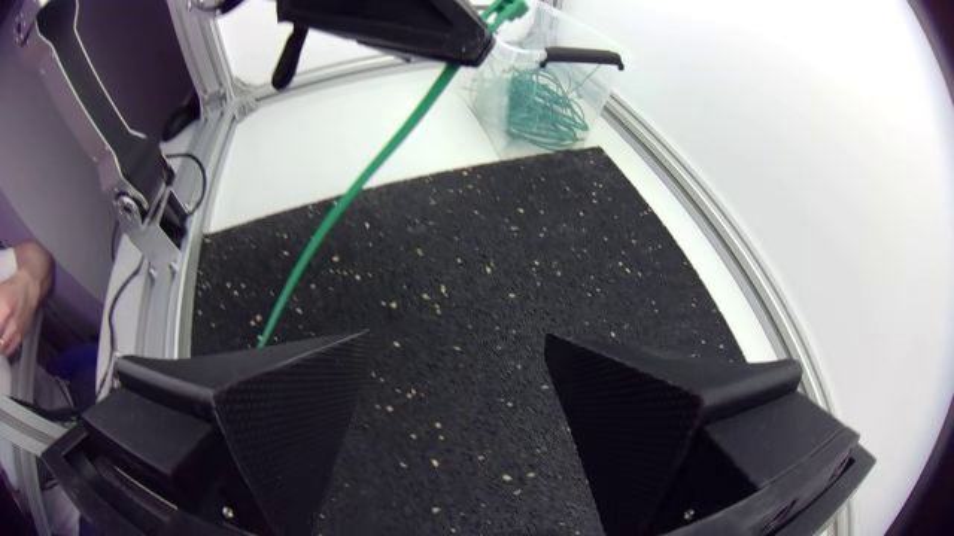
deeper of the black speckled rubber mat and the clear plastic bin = the clear plastic bin
